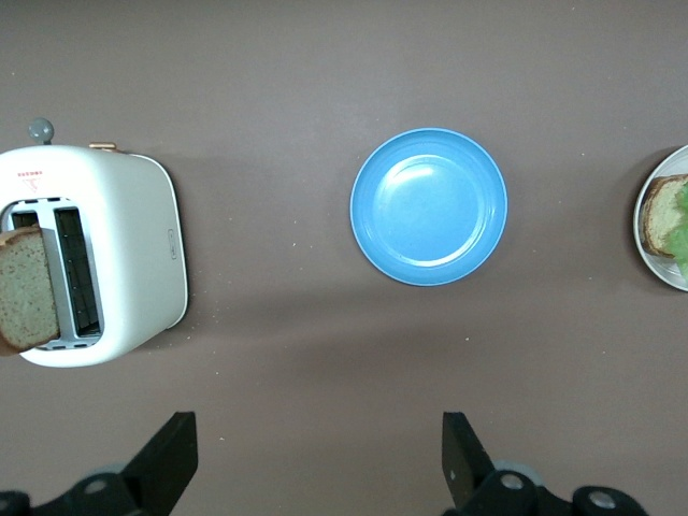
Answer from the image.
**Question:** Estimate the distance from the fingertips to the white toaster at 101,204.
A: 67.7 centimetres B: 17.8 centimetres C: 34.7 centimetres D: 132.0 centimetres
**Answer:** C

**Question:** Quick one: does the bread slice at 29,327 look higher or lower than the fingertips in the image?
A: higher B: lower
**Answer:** A

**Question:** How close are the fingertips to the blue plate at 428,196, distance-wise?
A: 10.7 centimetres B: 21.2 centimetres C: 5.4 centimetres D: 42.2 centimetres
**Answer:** D

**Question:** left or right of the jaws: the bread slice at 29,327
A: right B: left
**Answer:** B

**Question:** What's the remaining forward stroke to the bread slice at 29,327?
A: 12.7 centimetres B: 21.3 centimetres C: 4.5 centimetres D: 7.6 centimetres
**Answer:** B

